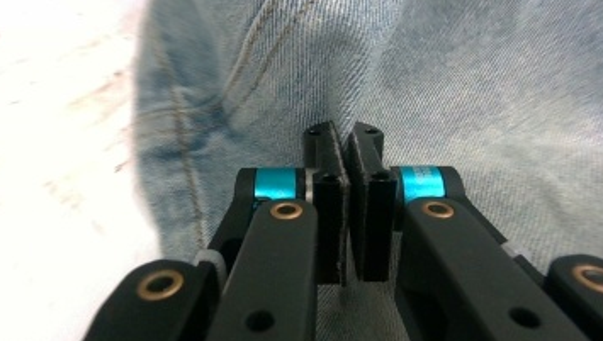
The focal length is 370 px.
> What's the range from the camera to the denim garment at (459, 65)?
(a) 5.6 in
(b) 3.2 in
a
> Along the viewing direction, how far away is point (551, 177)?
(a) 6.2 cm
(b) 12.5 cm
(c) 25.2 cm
b
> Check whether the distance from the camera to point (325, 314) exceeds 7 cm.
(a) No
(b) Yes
b
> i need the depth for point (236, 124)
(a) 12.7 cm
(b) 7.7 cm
a
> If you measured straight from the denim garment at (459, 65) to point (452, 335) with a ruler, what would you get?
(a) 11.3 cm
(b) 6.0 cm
a
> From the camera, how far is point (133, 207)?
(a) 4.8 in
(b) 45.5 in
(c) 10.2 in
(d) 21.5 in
a
